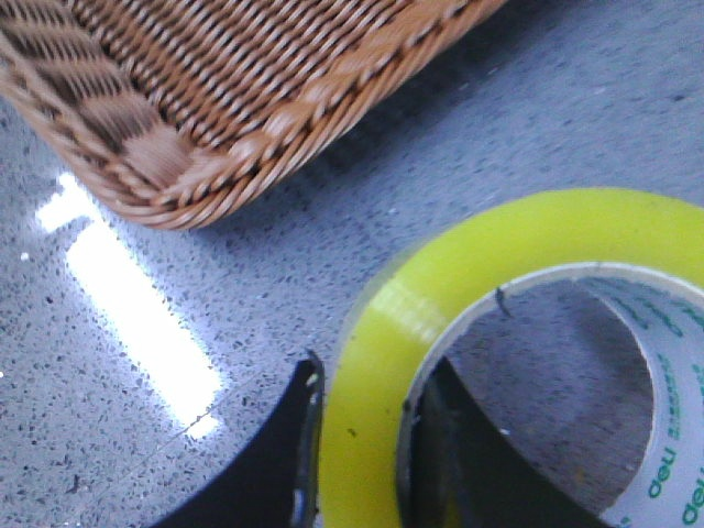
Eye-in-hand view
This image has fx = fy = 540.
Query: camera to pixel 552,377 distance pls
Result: The camera depth at pixel 552,377 is 25.1 cm.
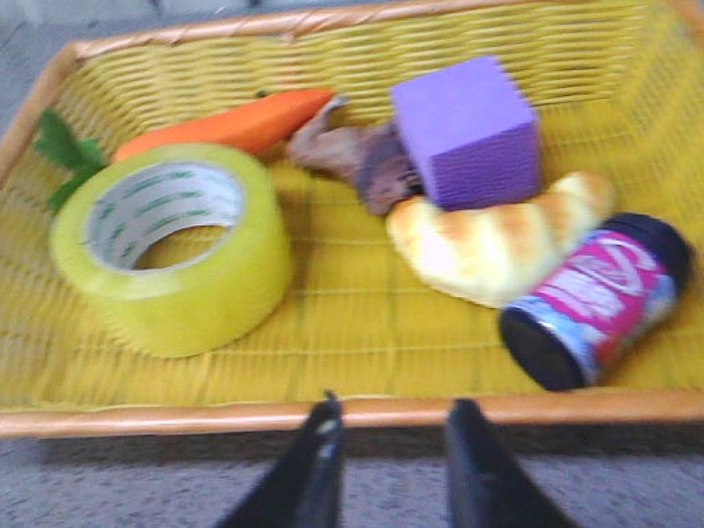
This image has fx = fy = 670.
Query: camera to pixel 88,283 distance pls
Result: The camera depth at pixel 88,283 is 32.1 cm.
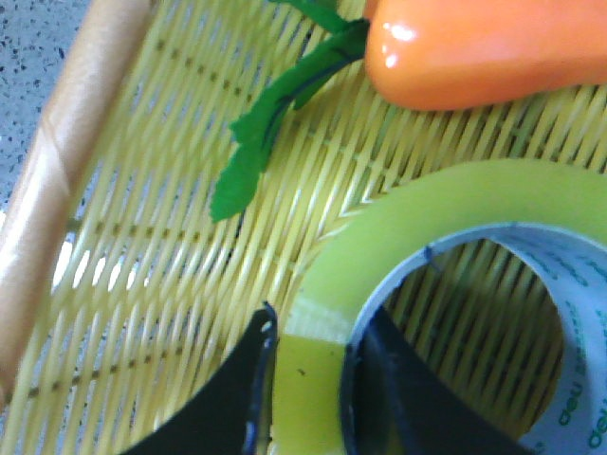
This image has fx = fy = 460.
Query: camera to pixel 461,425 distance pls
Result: The camera depth at pixel 461,425 is 7.0 cm.
